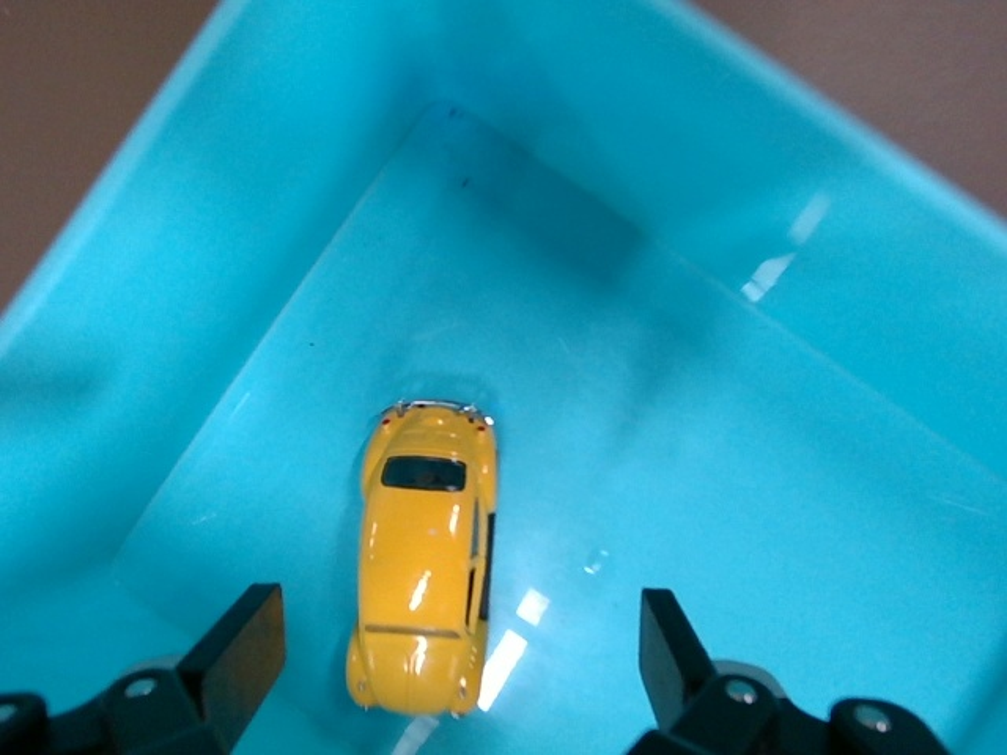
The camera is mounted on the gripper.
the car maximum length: 0.104 meters
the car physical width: 0.044 meters
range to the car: 0.191 meters
